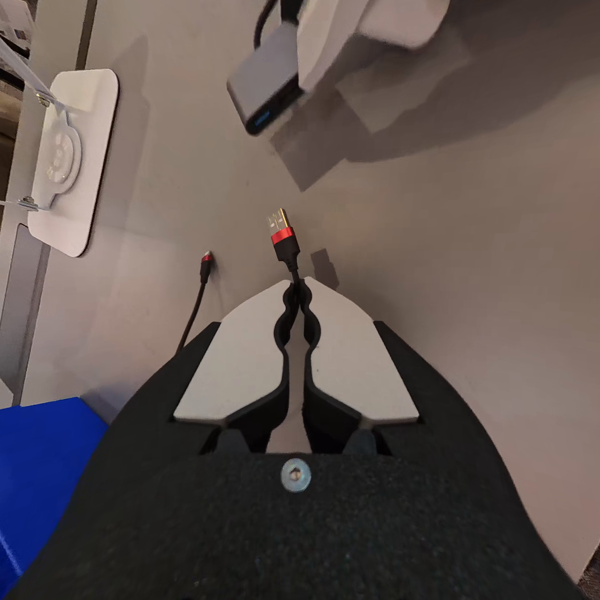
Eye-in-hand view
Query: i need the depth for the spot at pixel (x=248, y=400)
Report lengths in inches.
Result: 2.6
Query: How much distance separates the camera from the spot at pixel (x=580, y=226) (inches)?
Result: 4.9
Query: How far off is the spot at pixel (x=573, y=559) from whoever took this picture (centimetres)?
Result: 12.4
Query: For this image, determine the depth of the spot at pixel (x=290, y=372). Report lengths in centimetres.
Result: 19.1
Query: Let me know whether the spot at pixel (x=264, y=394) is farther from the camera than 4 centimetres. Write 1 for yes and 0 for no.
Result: 1
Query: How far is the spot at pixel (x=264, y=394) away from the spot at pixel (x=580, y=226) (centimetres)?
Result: 17.1
